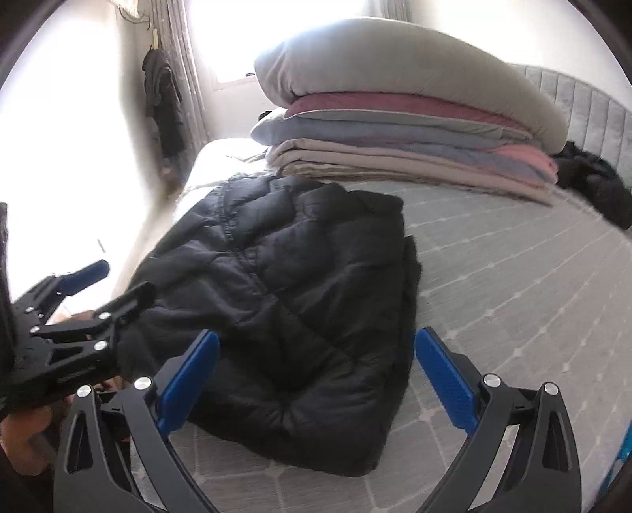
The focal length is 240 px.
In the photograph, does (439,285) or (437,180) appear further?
(437,180)

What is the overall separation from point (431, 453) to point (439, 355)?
138 millimetres

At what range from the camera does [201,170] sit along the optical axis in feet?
2.431

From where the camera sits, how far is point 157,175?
1579mm

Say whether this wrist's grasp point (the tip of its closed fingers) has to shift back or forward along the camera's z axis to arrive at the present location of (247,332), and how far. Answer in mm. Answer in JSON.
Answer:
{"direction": "forward", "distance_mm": 34}

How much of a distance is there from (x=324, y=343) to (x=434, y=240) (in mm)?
289

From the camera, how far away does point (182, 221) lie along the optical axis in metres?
0.273

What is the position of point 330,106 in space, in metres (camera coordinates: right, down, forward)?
(0.044, -0.381, 0.513)

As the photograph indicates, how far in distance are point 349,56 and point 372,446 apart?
2.119 feet

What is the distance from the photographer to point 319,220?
0.737ft

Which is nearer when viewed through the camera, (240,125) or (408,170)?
(408,170)

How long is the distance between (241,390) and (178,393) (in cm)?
8.0

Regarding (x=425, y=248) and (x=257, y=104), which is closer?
(x=425, y=248)

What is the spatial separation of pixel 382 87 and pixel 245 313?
0.592 m

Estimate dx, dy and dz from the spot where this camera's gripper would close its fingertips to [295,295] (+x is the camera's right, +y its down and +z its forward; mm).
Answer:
(-14, -11, 50)

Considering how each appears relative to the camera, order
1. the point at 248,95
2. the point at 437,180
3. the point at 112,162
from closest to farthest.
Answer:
the point at 437,180
the point at 112,162
the point at 248,95

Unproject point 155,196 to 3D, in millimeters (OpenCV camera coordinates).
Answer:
(-1210, -499, 1558)

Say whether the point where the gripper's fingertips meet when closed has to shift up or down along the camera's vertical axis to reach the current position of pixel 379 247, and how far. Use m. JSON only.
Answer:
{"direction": "up", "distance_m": 0.049}

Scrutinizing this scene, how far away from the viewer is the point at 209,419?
12.6cm

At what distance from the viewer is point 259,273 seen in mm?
197

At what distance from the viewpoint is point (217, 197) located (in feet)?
1.034

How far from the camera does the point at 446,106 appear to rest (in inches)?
18.77

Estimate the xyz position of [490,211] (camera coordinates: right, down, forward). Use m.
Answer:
(0.391, -0.108, 0.422)

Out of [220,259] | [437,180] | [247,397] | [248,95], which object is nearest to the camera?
[247,397]

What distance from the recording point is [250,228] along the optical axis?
0.243 m

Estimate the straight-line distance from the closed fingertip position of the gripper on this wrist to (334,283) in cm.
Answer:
5.9
